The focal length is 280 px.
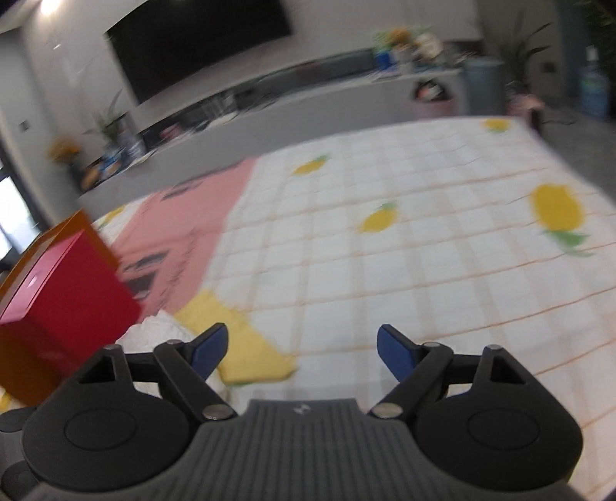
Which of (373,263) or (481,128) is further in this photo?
(481,128)

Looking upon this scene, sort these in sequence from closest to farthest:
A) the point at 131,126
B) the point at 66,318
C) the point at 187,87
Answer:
the point at 66,318 < the point at 187,87 < the point at 131,126

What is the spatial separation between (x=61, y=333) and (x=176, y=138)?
195.7 cm

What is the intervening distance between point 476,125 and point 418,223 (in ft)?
0.95

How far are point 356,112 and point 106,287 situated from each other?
5.116ft

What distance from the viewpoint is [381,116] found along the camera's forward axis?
1.46 m

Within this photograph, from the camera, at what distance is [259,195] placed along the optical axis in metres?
0.41

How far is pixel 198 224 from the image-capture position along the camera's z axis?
1.320ft

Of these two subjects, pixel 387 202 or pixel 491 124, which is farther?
pixel 491 124

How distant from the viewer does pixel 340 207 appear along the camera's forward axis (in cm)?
32.1

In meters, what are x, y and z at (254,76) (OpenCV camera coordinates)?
(-0.313, -1.164, 1.576)

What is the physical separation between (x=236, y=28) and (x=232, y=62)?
25.8 cm

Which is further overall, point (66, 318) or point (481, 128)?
point (481, 128)

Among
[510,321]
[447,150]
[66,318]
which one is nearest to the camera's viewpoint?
[510,321]

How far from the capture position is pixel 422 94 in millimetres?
1073

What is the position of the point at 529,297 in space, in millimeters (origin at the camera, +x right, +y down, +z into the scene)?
(169, 29, 167)

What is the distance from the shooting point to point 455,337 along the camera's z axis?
0.17 meters

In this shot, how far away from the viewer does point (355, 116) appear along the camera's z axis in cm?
147.6

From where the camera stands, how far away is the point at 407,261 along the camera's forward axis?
236 mm

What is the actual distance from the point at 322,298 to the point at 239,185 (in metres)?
0.30

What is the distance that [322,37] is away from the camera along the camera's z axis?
1.37 meters

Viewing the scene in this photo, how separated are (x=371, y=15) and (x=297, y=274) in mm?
1796

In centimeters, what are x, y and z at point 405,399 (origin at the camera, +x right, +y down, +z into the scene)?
(2.4, 3.4, 6.1)
